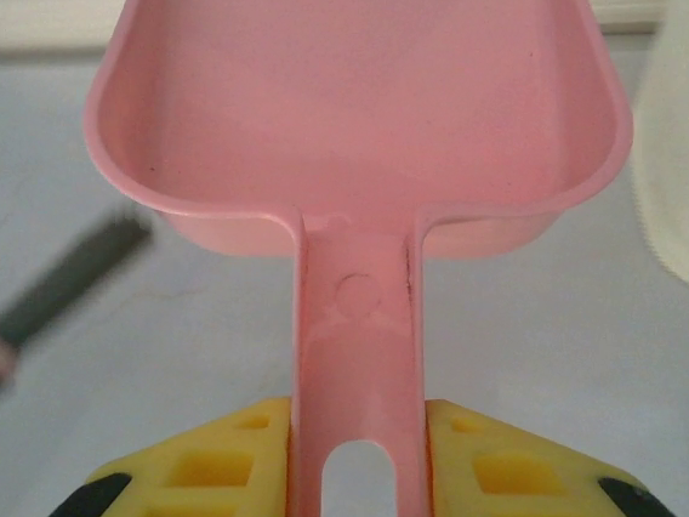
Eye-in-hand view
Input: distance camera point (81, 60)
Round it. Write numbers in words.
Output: sixty-two centimetres
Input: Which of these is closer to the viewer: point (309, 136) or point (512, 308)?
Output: point (309, 136)
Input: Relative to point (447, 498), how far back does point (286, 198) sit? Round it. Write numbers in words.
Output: eight centimetres
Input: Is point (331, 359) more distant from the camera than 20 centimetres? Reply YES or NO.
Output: NO
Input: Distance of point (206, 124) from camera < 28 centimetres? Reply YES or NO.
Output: YES
